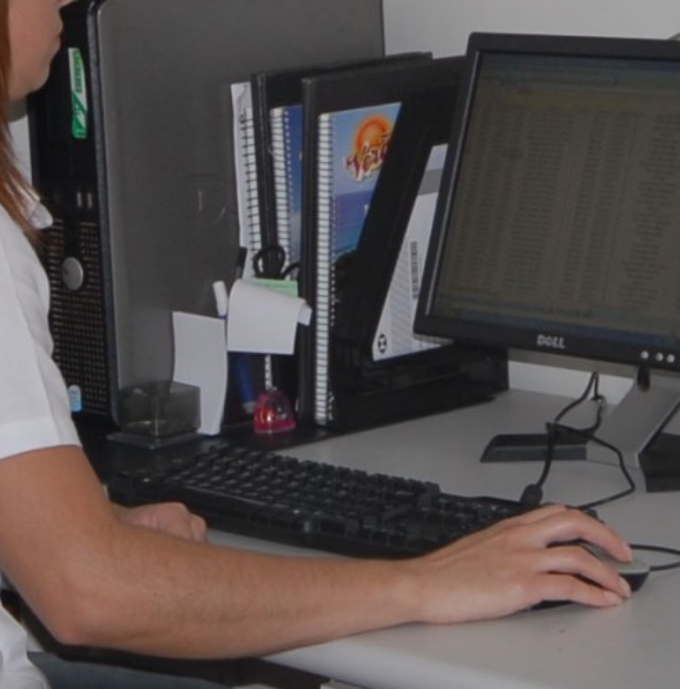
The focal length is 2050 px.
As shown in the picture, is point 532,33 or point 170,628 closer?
point 170,628

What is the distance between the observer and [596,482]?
195cm

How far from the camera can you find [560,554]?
159 cm

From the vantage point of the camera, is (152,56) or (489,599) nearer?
(489,599)

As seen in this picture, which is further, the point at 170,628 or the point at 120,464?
the point at 120,464

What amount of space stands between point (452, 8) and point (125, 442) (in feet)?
2.19

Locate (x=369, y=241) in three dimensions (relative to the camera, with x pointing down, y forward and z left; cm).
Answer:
(-11, 216, -3)

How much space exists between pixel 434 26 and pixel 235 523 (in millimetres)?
815

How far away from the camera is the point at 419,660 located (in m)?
1.51

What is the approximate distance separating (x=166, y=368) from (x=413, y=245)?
30cm

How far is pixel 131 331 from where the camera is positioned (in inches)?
84.4

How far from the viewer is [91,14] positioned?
2.08m

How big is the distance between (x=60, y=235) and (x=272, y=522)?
1.69 feet

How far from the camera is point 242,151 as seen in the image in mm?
2210

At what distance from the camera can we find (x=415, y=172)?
7.14 feet

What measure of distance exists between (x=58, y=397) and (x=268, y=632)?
0.25m

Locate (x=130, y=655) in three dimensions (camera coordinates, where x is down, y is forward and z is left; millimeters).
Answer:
(317, 2078, 214)

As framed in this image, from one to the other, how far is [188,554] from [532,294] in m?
0.64

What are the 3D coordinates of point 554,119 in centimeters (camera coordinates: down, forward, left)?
(-22, 202, -21)

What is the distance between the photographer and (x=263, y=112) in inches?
85.6

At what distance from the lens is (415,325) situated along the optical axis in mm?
2120
